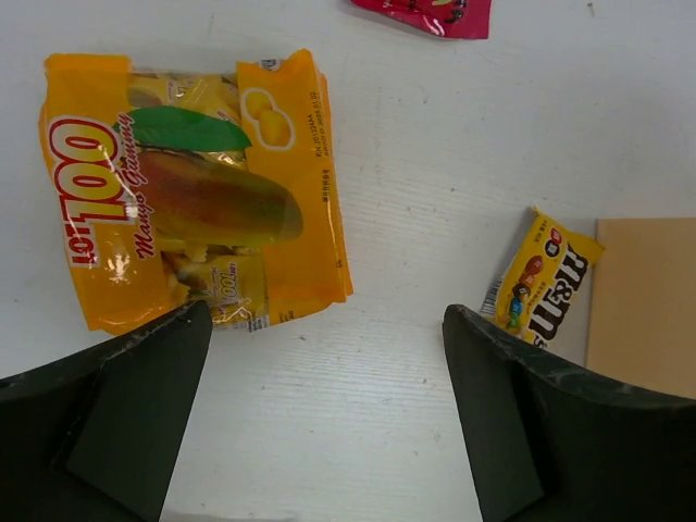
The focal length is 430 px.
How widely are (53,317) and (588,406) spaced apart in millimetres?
298

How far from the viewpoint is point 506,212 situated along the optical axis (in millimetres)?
305

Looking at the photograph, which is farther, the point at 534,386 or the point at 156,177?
the point at 156,177

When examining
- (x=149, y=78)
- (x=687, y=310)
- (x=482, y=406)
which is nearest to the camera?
(x=482, y=406)

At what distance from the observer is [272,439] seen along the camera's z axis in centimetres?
29.5

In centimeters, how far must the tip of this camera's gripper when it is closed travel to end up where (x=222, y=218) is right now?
9.2

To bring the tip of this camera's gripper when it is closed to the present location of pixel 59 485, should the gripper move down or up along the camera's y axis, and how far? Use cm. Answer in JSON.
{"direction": "down", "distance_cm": 2.2}

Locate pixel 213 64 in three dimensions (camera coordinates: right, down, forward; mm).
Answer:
(-79, -126, 266)

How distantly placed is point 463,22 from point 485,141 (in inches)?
3.09

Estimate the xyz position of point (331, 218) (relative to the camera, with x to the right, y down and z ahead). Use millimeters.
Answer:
(-4, -24, 222)

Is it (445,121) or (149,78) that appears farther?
(445,121)

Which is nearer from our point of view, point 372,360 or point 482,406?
point 482,406

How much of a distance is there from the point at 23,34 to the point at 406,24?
0.234m

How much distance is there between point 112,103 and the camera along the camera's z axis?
0.651 ft

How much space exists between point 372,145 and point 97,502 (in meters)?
0.248

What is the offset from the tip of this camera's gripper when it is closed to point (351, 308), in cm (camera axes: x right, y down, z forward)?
(1.4, 1.3, 14.5)

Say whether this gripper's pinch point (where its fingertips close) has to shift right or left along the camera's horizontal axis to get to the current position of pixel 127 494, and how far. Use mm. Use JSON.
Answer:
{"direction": "left", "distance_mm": 43}

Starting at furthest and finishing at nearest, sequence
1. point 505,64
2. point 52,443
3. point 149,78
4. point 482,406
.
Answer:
1. point 505,64
2. point 149,78
3. point 482,406
4. point 52,443

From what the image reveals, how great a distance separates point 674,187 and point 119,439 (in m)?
0.395

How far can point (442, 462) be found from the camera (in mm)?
317

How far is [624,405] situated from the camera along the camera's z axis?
0.196 feet

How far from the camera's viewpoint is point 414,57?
284 millimetres

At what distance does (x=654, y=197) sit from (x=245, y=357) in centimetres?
32.5

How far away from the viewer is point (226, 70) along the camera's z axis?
10.52 inches

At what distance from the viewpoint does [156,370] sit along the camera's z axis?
10.9cm

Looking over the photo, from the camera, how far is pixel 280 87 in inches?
8.27

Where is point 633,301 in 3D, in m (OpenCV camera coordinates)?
(0.197, 0.025, 0.284)
